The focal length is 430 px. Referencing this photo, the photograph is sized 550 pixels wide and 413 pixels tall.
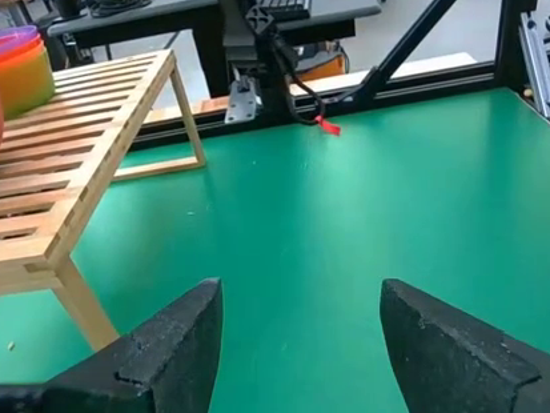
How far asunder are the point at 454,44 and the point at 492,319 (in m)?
2.841

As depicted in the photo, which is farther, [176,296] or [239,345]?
[176,296]

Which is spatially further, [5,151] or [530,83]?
[530,83]

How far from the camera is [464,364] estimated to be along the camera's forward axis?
7.0 centimetres

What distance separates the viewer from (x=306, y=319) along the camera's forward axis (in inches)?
15.05

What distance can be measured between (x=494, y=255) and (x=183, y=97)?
0.419 meters

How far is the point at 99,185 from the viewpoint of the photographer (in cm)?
31.0

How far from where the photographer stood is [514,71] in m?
0.655

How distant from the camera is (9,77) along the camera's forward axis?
419 mm

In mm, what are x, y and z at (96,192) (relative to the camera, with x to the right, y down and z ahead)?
(-128, -10, 306)

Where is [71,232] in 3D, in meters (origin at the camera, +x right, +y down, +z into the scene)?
(-0.128, 0.016, 0.265)

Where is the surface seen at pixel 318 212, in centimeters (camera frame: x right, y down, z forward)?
(5.0, 0.7, 50.2)

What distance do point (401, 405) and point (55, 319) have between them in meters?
0.345

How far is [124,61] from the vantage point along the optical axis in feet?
1.785

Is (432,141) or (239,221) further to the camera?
(432,141)

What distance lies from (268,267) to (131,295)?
147 mm

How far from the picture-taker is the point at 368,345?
0.351 metres

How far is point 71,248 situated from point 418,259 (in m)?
0.308

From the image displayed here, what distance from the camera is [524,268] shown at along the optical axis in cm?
38.7

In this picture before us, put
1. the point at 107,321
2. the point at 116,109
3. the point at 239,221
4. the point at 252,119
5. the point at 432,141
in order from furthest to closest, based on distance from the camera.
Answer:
the point at 252,119
the point at 432,141
the point at 239,221
the point at 116,109
the point at 107,321

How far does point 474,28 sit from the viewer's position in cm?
297.4

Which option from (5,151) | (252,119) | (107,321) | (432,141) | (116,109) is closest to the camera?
(107,321)

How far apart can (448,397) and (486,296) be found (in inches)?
13.17
